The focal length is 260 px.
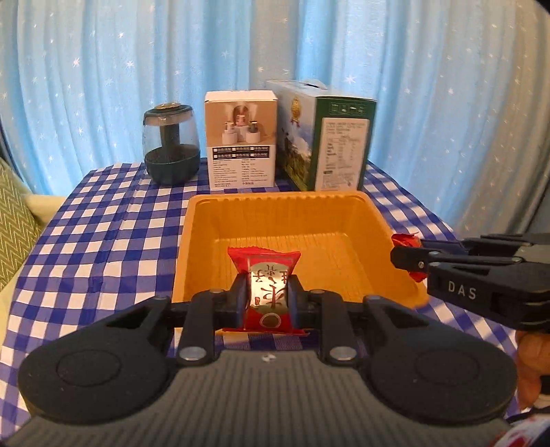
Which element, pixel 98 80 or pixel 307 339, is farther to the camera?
pixel 98 80

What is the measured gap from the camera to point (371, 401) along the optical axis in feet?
0.136

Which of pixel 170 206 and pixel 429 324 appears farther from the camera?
pixel 170 206

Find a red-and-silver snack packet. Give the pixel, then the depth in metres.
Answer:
(265, 291), 0.144 metres

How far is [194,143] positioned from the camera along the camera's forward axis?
20.64 inches

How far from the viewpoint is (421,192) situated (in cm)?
84.5

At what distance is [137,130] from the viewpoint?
2.516 ft

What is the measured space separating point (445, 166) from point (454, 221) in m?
0.406

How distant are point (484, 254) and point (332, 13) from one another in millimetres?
723

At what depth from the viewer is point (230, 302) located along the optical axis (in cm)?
10.3

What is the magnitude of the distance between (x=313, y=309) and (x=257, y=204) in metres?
0.285

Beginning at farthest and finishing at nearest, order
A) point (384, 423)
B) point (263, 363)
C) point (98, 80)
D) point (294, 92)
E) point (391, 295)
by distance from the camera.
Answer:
point (98, 80) > point (294, 92) > point (391, 295) > point (263, 363) > point (384, 423)

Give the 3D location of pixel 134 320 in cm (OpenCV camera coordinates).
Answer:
(-4.8, 3.7, 7.8)

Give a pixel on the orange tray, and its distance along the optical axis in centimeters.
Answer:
(206,234), 36.6 centimeters

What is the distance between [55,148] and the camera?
80.4cm

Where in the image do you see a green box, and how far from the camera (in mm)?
(330,138), 418 mm

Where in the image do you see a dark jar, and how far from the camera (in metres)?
(171,144), 0.496 metres

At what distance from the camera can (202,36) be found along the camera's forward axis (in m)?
0.590

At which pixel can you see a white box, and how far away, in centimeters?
[241, 141], 47.5 centimeters

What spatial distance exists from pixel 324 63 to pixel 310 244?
563 mm

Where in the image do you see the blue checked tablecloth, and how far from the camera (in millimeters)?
(103, 234), 387 millimeters

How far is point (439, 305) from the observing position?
11.69 inches

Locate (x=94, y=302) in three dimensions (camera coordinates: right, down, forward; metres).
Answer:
(-0.237, 0.115, 0.278)
